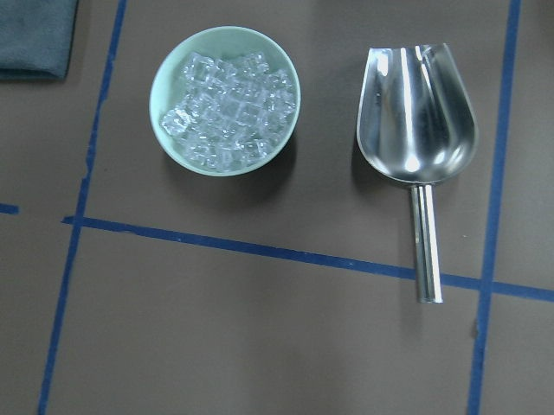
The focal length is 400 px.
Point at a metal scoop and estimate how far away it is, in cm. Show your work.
Position in the image: (416, 120)
Edges: (411, 47), (429, 302)
Size in the image = √((429 − 411)² + (302 − 47)²) = 256 px
True size ≈ 22.7 cm
Distance = focal length × true size ÷ size in the image = 400 × 22.7 ÷ 256 = 35.5 cm
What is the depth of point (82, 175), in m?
0.42
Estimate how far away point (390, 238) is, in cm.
37.0
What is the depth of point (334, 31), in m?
0.40
